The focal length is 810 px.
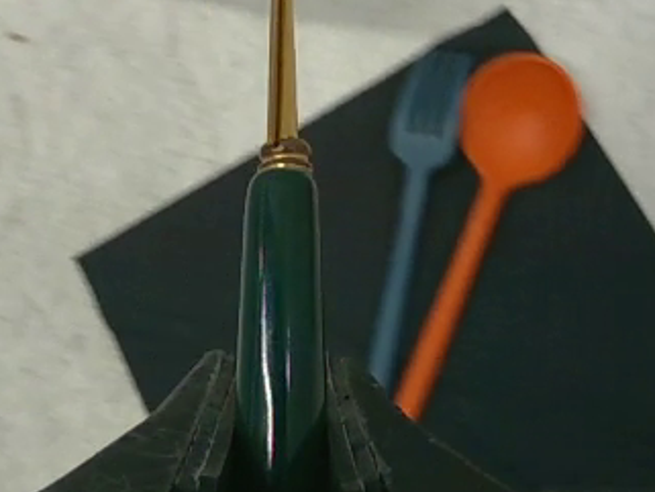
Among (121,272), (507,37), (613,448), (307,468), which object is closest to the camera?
(307,468)

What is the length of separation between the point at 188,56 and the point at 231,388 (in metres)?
0.246

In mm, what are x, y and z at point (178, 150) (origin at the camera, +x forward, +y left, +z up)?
(331, 62, 40)

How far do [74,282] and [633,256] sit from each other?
220 millimetres

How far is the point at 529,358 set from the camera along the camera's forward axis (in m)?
0.285

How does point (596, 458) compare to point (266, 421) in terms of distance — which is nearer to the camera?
point (266, 421)

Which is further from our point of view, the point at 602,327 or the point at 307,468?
the point at 602,327

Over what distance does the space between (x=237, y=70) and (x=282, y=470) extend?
25.4 centimetres

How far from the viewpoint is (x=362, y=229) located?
1.003ft

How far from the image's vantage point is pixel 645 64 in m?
0.290

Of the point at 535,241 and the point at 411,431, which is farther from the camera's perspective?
the point at 535,241

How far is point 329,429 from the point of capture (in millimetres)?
101

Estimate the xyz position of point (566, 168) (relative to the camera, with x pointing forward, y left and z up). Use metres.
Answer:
(0.290, -0.084, 0.027)

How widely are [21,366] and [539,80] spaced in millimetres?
238

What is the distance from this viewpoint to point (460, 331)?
0.957 ft

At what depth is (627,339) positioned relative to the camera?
0.278 metres

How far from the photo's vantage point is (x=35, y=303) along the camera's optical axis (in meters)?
0.339

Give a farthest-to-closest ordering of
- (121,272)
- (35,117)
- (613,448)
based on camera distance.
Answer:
(35,117) > (121,272) > (613,448)

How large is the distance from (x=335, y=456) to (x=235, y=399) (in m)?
0.022

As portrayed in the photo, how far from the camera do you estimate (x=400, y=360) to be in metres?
0.294

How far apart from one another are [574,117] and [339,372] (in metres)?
0.187

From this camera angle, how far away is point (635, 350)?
277mm

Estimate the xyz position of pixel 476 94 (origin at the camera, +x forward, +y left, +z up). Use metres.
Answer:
(0.289, -0.053, 0.054)
